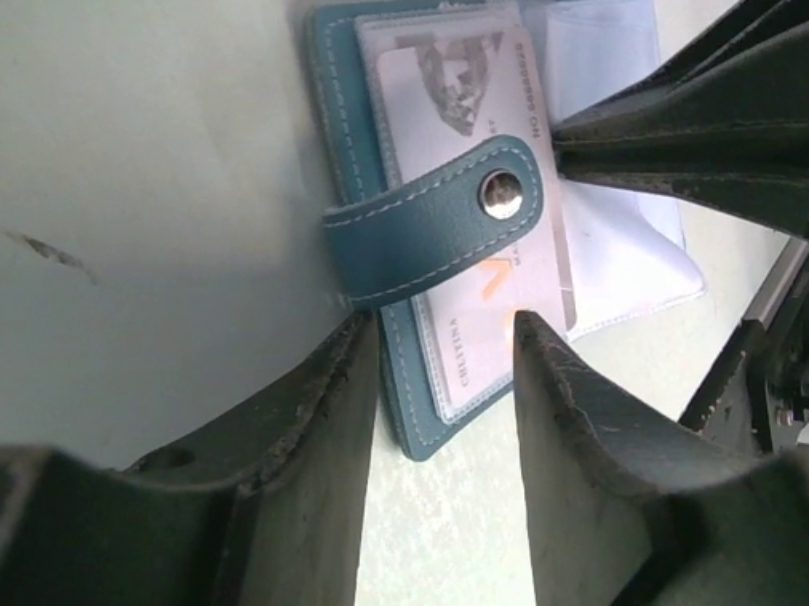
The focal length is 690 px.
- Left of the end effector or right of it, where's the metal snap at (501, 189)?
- Right
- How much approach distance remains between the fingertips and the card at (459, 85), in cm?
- 5.1 cm
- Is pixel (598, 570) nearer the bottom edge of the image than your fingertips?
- Yes
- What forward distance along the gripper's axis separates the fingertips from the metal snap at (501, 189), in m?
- 0.013 m
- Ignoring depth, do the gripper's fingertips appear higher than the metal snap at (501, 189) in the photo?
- No
